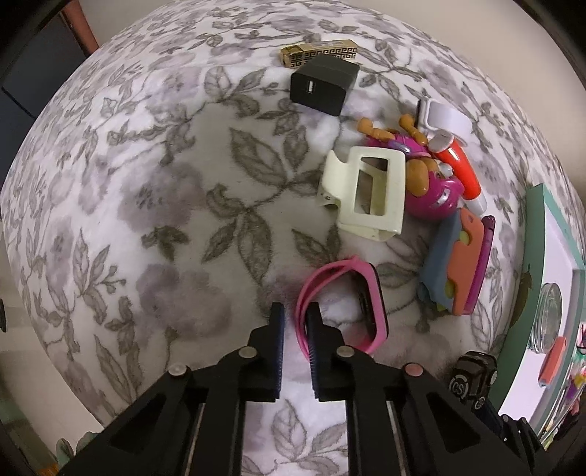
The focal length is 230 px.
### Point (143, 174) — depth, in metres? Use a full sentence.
Looking through the camera, point (143, 174) is about 0.139 m away.

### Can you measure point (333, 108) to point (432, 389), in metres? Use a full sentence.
From point (333, 108) to point (432, 389) it is 0.178 m.

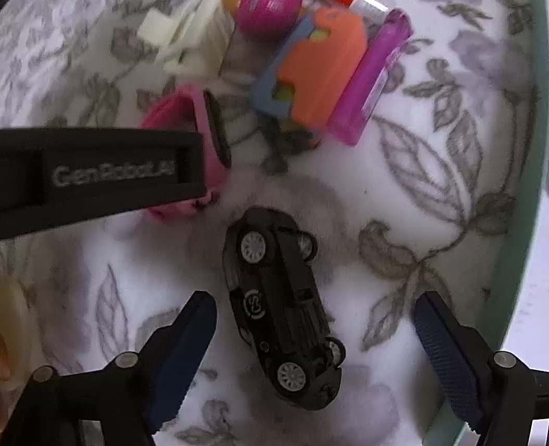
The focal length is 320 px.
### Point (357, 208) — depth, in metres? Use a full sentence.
Looking through the camera, point (357, 208) is about 0.131 m away.

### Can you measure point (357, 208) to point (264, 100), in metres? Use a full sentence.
From point (357, 208) to point (264, 100) it is 0.061 m.

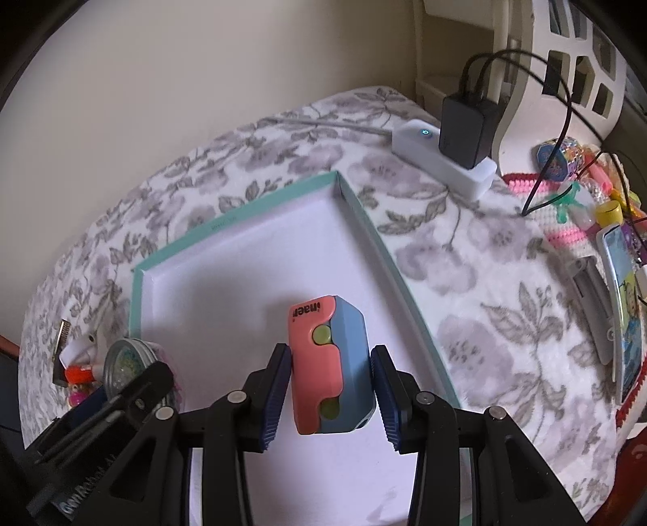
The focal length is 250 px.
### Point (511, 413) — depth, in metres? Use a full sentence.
Looking through the camera, point (511, 413) is about 0.126 m away.

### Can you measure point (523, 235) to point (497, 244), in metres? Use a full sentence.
From point (523, 235) to point (497, 244) it is 0.039 m.

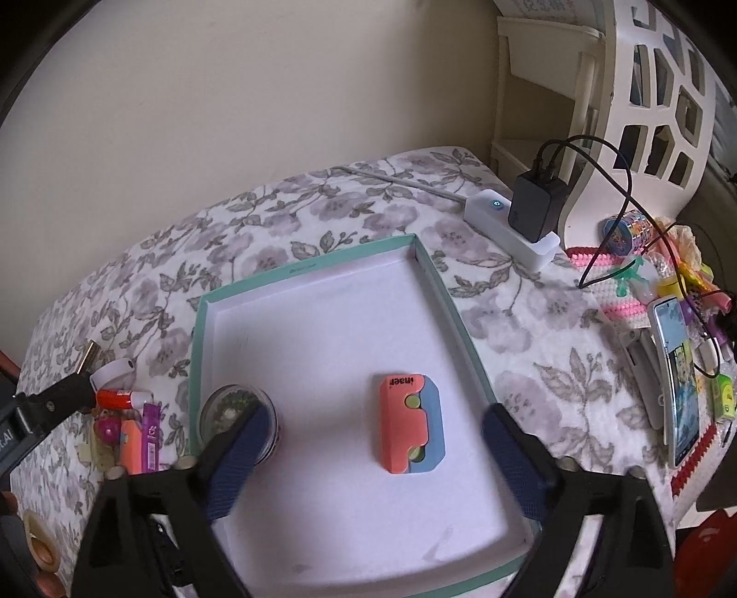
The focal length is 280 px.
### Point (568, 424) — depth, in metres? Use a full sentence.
Looking through the camera, point (568, 424) is about 0.182 m away.

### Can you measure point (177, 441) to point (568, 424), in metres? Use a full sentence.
From point (177, 441) to point (568, 424) it is 0.350 m.

